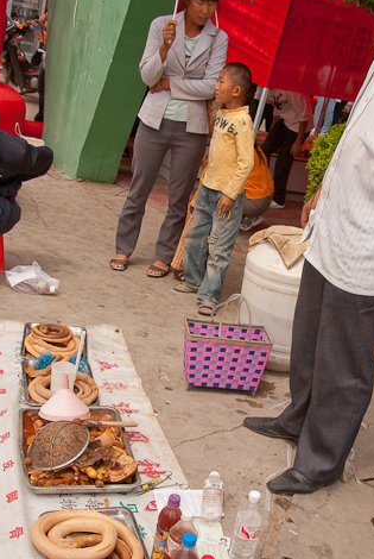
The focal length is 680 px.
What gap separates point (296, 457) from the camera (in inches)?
127

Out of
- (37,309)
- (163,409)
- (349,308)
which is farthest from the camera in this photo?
(37,309)

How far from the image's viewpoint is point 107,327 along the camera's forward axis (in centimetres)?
429

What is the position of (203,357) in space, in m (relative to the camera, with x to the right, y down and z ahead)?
(0.09, 0.43, 3.76)

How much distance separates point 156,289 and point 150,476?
7.35 feet

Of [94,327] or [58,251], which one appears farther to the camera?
[58,251]

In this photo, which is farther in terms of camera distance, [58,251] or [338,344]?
[58,251]

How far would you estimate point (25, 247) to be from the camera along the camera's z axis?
5331mm

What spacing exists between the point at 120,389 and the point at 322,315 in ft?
4.14

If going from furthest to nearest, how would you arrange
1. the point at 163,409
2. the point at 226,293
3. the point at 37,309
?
the point at 226,293 → the point at 37,309 → the point at 163,409

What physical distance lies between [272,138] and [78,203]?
2949 millimetres

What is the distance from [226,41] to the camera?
4992mm

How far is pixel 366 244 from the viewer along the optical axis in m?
2.76

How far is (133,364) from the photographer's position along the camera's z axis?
397cm

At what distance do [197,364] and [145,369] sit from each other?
369mm

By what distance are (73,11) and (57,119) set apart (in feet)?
4.00

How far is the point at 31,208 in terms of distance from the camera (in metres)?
6.29

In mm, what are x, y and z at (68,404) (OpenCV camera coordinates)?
(-526, 556, 2986)

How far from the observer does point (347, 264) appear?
282cm

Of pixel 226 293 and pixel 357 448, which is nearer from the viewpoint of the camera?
pixel 357 448

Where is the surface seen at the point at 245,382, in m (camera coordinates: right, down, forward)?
(0.34, 0.60, 3.91)

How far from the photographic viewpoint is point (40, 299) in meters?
4.54

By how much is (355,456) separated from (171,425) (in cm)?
100
